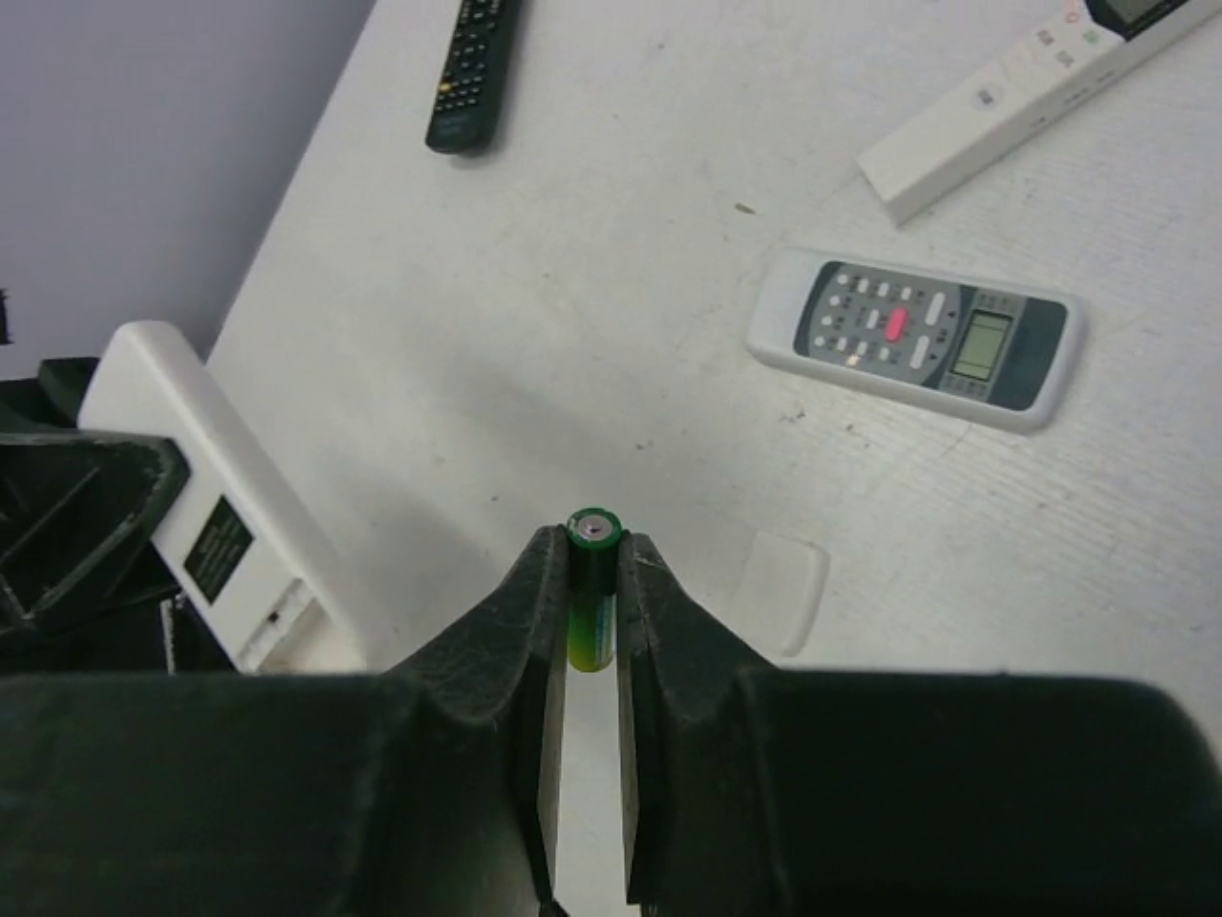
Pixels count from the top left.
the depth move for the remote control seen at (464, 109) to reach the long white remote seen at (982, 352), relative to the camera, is closer
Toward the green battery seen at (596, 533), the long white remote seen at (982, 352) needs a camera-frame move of 15.0 centimeters to the left, 5.5 centimeters down and 16.0 centimeters back.
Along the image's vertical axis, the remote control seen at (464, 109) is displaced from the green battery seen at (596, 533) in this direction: up.
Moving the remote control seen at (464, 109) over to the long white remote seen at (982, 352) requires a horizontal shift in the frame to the right.
